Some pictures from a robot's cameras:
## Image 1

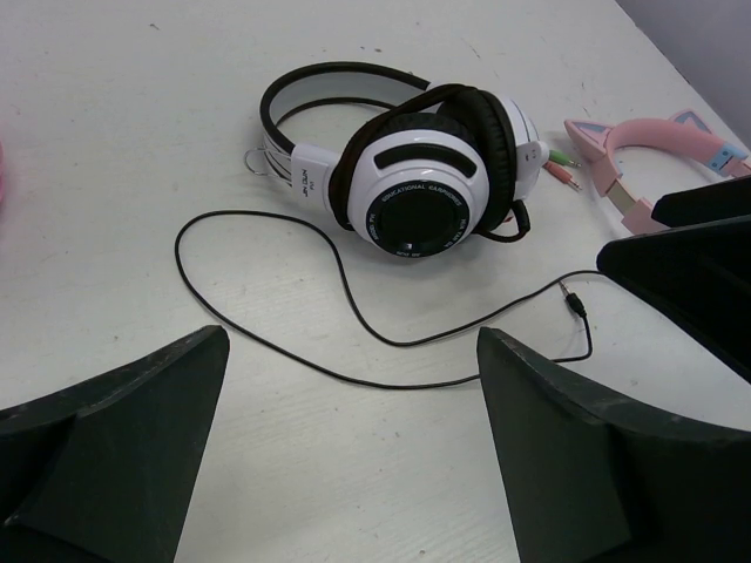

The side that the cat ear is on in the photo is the right.
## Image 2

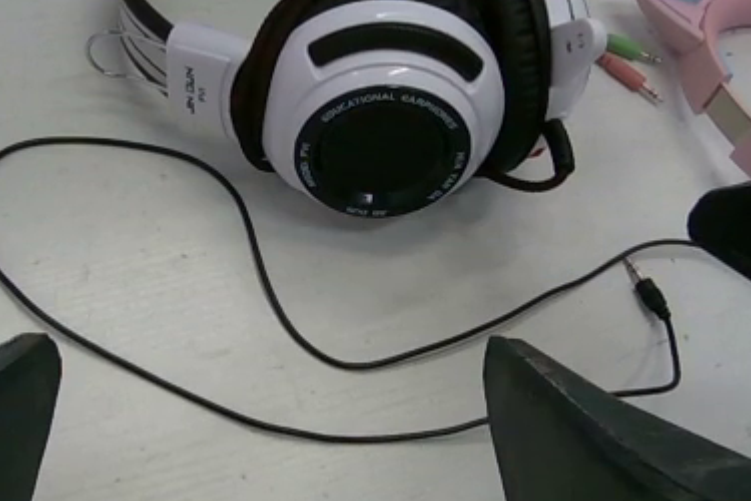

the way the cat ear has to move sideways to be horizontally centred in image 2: left.
